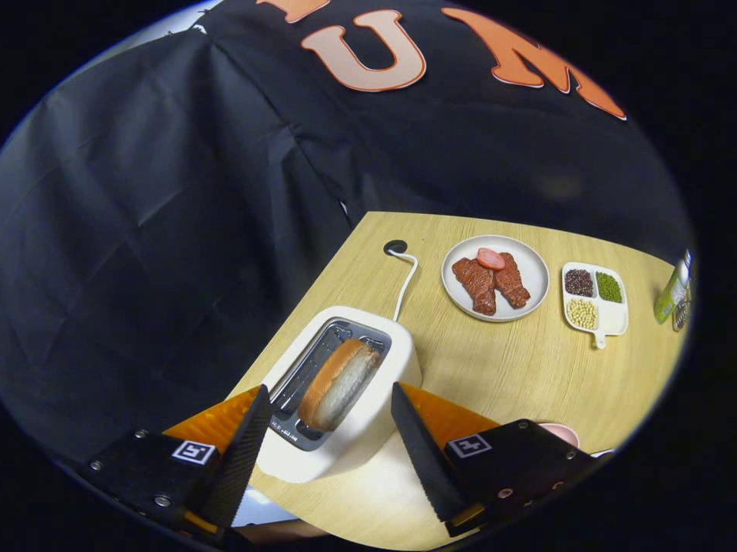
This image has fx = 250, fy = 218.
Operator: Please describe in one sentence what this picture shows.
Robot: A two-jawed gripper is positioned over a white appliance holding a piece of bread, with a plate of brown meat-like items and a sectioned dish further back, in front of a dark cloth backdrop with large letters.
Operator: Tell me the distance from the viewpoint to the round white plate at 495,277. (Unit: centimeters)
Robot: About 40.5 centimeters
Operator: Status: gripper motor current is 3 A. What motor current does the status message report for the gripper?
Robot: 3 A
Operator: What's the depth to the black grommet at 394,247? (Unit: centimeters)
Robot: About 57.5 centimeters
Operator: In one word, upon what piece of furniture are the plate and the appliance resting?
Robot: Table
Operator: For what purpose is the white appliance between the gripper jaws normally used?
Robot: It is normally used for toasting slices of bread.
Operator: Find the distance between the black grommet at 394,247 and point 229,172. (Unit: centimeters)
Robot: About 57.7 centimeters
